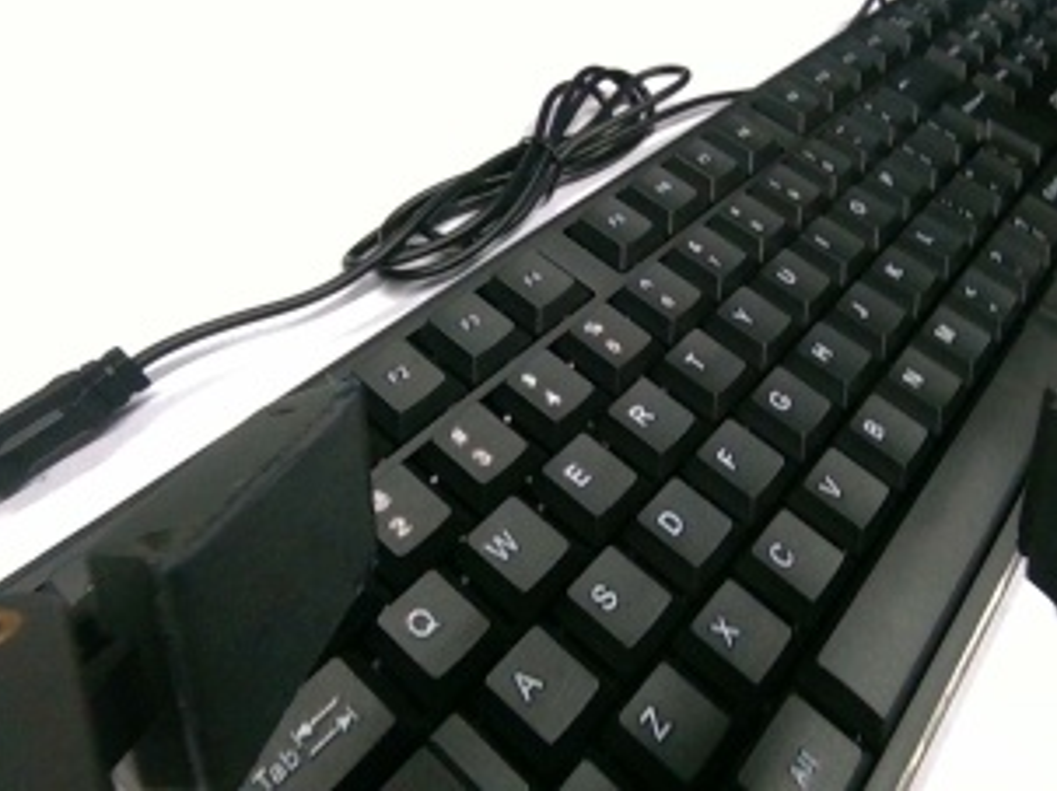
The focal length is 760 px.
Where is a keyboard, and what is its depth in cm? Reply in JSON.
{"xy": [705, 407], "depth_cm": 15.7}
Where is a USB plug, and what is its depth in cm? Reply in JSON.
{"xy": [29, 435], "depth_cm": 14.2}
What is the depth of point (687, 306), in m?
0.17
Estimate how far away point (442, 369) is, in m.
0.15
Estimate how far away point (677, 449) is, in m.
0.15
